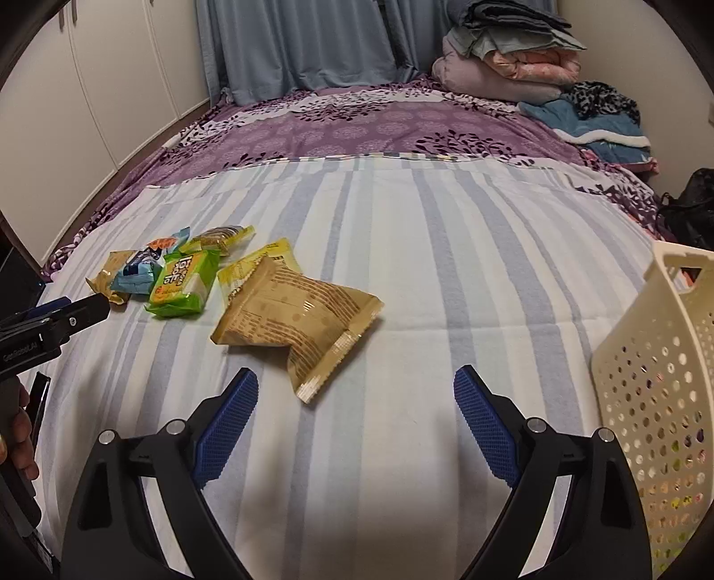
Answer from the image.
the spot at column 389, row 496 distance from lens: 0.122 metres.
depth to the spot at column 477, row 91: 0.836 metres.
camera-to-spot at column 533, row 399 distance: 0.142 metres.
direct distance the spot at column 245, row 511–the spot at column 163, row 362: 0.143 metres.
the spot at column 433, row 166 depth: 0.491 metres.
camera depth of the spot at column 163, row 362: 0.190 metres.
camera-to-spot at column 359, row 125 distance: 0.679 metres.
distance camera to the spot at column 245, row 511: 0.118 metres.
